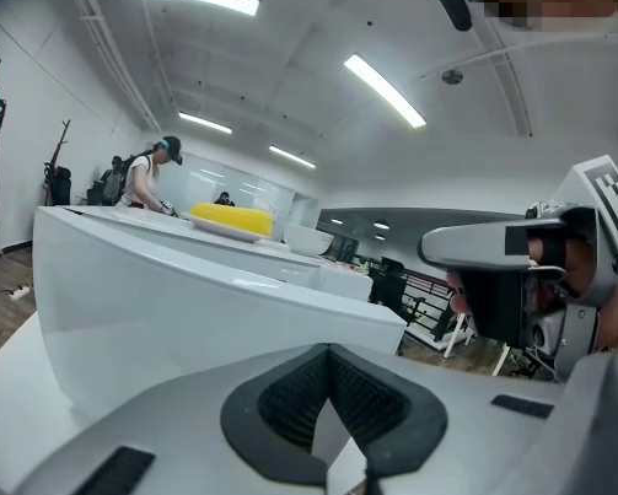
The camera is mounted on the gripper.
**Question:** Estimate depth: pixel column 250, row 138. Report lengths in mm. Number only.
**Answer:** 4930

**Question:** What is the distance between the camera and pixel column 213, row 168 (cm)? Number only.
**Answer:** 458.9

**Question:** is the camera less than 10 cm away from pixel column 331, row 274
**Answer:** No.

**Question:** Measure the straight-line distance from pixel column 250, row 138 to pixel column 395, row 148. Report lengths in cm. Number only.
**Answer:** 396.3

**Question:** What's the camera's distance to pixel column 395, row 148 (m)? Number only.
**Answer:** 3.574

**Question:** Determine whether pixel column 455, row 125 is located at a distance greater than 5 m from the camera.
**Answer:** No.

